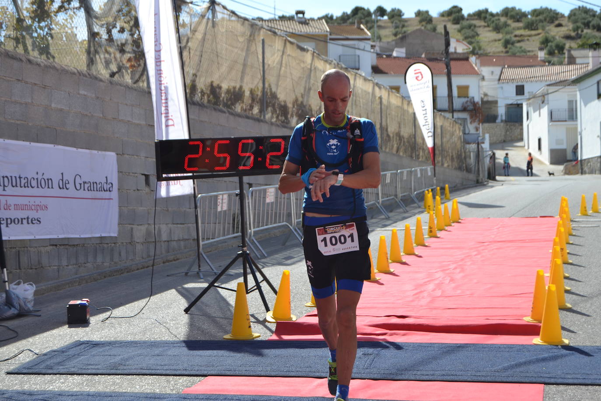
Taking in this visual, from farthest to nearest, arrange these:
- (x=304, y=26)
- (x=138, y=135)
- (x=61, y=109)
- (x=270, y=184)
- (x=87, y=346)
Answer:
(x=304, y=26)
(x=270, y=184)
(x=138, y=135)
(x=61, y=109)
(x=87, y=346)

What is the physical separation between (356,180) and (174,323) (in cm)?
373

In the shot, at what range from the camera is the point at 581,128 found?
51.3 meters

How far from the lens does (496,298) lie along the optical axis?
7262mm

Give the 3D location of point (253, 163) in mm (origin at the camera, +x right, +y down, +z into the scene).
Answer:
(-501, -394, 6945)

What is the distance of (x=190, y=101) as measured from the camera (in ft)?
41.0

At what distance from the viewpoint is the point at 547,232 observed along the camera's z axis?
12609 millimetres

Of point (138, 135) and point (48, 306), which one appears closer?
point (48, 306)

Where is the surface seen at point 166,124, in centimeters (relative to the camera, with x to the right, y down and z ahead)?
(-194, -111, 945)

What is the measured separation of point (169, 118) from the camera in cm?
946

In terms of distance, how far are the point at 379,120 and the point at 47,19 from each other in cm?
1696

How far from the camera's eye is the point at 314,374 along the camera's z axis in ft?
15.7

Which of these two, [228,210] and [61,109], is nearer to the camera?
[61,109]

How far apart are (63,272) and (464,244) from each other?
277 inches

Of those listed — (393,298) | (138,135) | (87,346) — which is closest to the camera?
(87,346)

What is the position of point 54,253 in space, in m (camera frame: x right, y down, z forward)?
(-3.41, 0.73, 9.05)

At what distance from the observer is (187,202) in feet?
41.1

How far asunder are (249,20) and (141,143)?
5.65 meters

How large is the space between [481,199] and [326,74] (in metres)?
18.9

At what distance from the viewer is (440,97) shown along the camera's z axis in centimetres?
7119

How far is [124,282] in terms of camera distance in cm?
978

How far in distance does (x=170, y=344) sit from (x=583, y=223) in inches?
450
